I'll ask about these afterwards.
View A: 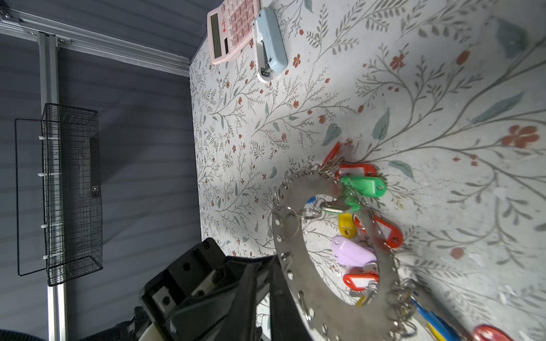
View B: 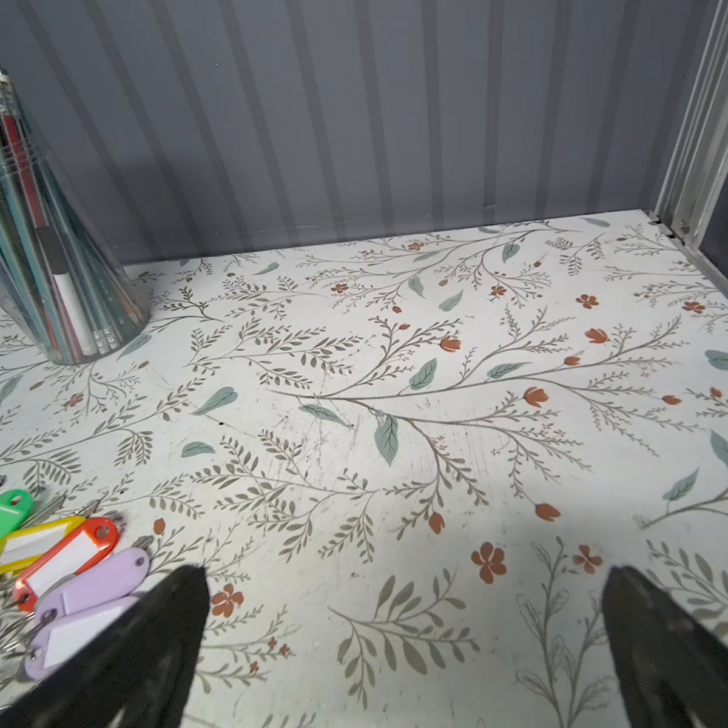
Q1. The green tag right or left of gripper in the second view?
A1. left

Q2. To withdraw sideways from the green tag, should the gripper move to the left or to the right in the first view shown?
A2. left

